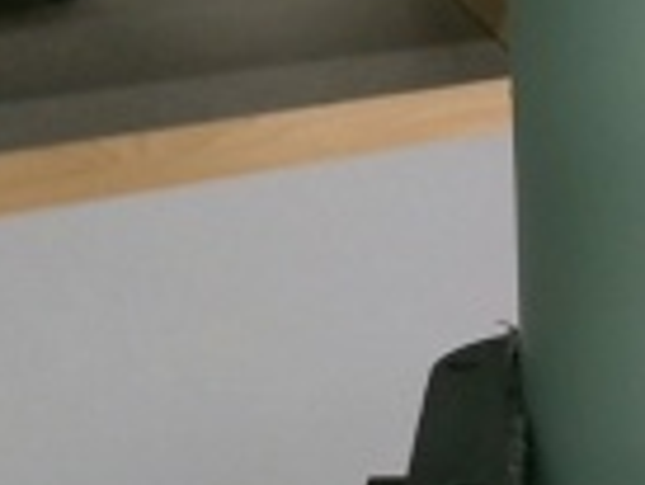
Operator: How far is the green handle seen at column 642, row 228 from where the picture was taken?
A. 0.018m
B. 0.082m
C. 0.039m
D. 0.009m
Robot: B
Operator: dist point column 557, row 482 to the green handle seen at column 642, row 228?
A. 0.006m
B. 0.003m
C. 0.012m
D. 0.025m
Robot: D
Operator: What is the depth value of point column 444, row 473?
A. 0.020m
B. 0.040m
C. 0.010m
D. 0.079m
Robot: D
